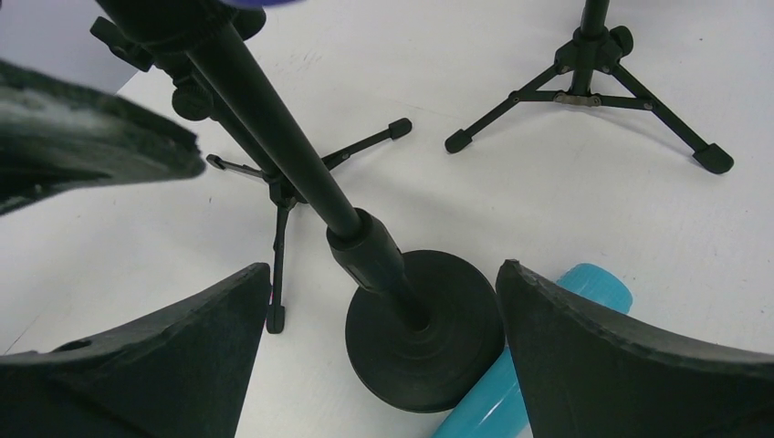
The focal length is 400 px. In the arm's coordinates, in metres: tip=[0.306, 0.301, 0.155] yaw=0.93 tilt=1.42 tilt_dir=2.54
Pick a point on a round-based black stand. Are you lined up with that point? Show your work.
Round-based black stand: pixel (420, 369)
Going straight down, the gripper lands at: (441, 346)
Gap right in the picture ≈ -0.015 m
Gap up in the picture ≈ -0.013 m
Picture right, in the arm's axes = (cos(yaw), sin(yaw)) = (cos(0.93), sin(0.93)) = (0.598, 0.802)
Picture up, in the arm's axes = (-sin(yaw), cos(yaw)) = (-0.802, 0.598)
Move = gap right × picture right + gap up × picture up = -0.015 × (0.598, 0.802) + (-0.013) × (-0.802, 0.598) = (0.001, -0.020) m
Target = tip + move = (0.306, 0.301) + (0.001, -0.020) = (0.307, 0.281) m
Length of the move = √(0.001² + (-0.020)²) = 0.02002 m
Lined up (within 0.02 m)? 0.02002 ≥ 0.02, so no
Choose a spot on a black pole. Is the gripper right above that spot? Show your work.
Black pole: pixel (221, 57)
Going straight down, the gripper lands at: (441, 346)
Gap right in the picture ≈ -0.010 m
Gap up in the picture ≈ 0.013 m
Picture right, in the arm's axes = (cos(yaw), sin(yaw)) = (cos(0.93), sin(0.93)) = (0.598, 0.802)
Picture up, in the arm's axes = (-sin(yaw), cos(yaw)) = (-0.802, 0.598)
Move = gap right × picture right + gap up × picture up = -0.010 × (0.598, 0.802) + 0.013 × (-0.802, 0.598) = (-0.016, 0.000) m
Target = tip + move = (0.306, 0.301) + (-0.016, 0.000) = (0.290, 0.301) m
Length of the move = √((-0.016)² + 0.000²) = 0.016 m
Lined up (within 0.02 m)? 0.016 < 0.02, so yes
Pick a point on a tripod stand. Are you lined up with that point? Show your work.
Tripod stand: pixel (197, 102)
Going straight down, the gripper lands at: (441, 346)
Gap right in the picture ≈ -0.110 m
Gap up in the picture ≈ 0.115 m
Picture right, in the arm's axes = (cos(yaw), sin(yaw)) = (cos(0.93), sin(0.93)) = (0.598, 0.802)
Picture up, in the arm's axes = (-sin(yaw), cos(yaw)) = (-0.802, 0.598)
Move = gap right × picture right + gap up × picture up = -0.110 × (0.598, 0.802) + 0.115 × (-0.802, 0.598) = (-0.158, -0.019) m
Target = tip + move = (0.306, 0.301) + (-0.158, -0.019) = (0.148, 0.282) m
Length of the move = √((-0.158)² + (-0.019)²) = 0.159 m
Lined up (within 0.02 m)? 0.159 ≥ 0.02, so no
